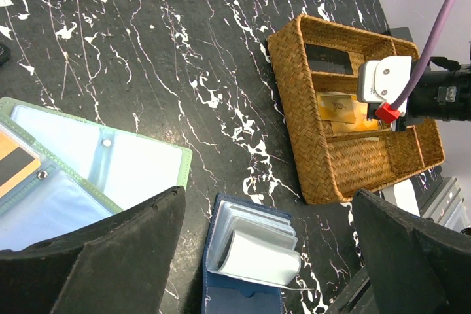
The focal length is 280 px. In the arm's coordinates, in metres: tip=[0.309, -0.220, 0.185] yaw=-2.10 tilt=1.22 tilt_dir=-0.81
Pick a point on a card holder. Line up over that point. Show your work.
Card holder: pixel (52, 204)
Going straight down, the gripper lands at: (164, 211)
Error right in the image ~ -0.090 m
Error up in the image ~ -0.001 m
Image right, in the arm's axes = (cos(yaw), sin(yaw)) = (cos(-2.10), sin(-2.10)) = (-0.505, -0.863)
Image up, in the arm's axes = (-sin(yaw), cos(yaw)) = (0.863, -0.505)
Move = error right * image right + error up * image up = -0.090 * (-0.505, -0.863) + (-0.001) * (0.863, -0.505) = (0.045, 0.078) m
Target = tip + move = (0.309, -0.220) + (0.045, 0.078) = (0.354, -0.142) m
Length of the move = sqrt(0.045**2 + 0.078**2) = 0.090 m
Lined up before moving (within 0.02 m)? 0.090 >= 0.02, so no
